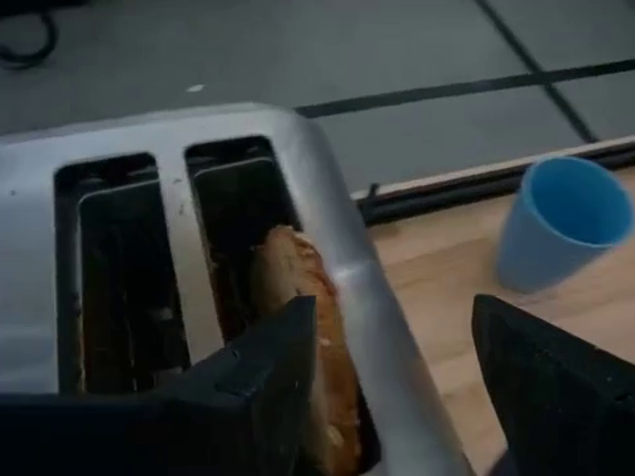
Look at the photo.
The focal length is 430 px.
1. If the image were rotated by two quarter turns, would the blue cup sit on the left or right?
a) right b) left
b)
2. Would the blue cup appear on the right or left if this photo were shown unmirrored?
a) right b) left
a)
